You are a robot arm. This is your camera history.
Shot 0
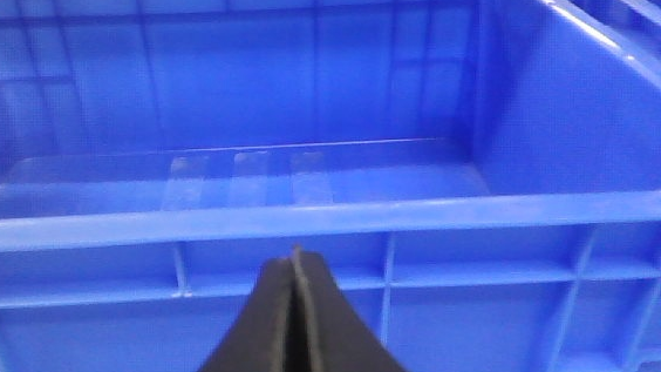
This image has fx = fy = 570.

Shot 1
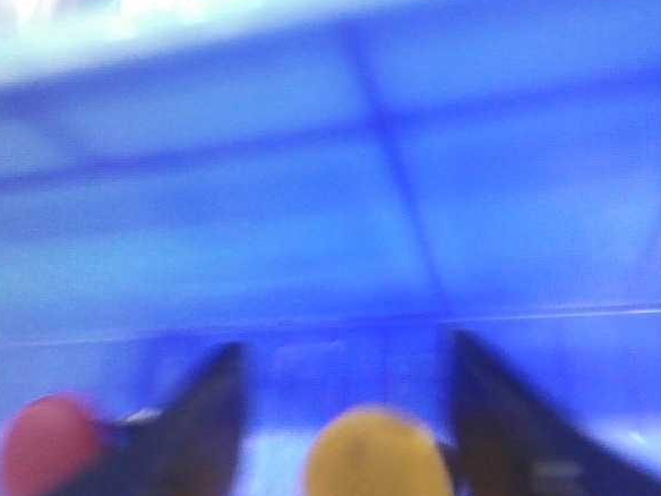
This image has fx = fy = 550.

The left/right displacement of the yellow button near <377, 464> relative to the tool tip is 7mm right.
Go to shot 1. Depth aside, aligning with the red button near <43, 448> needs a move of 83mm left and 41mm down.
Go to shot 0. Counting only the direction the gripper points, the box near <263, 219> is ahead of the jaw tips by 58mm.
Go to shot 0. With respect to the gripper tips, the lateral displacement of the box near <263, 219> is 8mm left.
